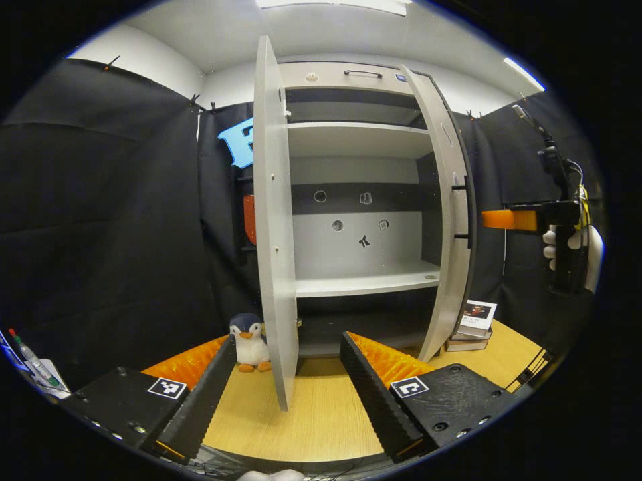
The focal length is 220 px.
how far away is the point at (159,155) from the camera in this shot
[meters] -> About 0.624 m.
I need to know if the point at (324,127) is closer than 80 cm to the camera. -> Yes.
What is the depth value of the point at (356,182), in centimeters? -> About 72.0 cm.
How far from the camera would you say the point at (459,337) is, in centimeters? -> About 53.9 cm.
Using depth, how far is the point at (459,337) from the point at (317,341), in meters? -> About 0.485 m.
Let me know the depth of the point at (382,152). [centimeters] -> About 65.5 cm.
